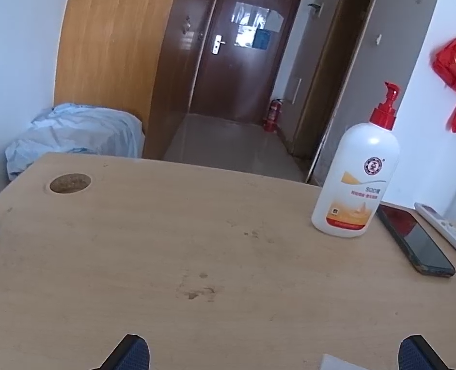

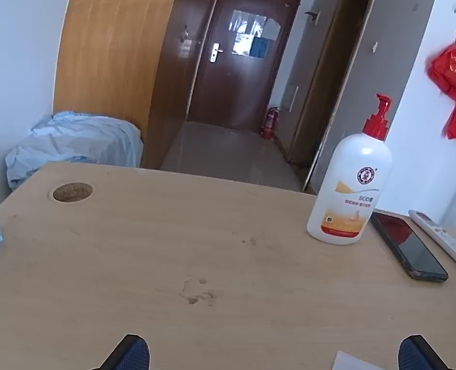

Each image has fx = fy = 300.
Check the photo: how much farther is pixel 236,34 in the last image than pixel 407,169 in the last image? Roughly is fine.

202 cm.

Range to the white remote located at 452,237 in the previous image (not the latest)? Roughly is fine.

40 cm.

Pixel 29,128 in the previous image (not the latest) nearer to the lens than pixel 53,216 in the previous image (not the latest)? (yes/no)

No.

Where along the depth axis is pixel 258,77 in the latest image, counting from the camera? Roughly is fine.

384 cm.

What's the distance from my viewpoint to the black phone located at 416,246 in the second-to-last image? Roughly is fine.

35 cm.

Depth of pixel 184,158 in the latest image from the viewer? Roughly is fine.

272 cm.

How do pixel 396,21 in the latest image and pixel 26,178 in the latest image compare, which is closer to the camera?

Pixel 26,178 in the latest image.

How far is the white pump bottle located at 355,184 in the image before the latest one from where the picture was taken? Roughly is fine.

32 cm.

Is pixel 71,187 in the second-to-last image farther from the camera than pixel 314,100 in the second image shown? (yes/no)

No.

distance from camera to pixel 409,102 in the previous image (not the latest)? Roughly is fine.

138 cm.

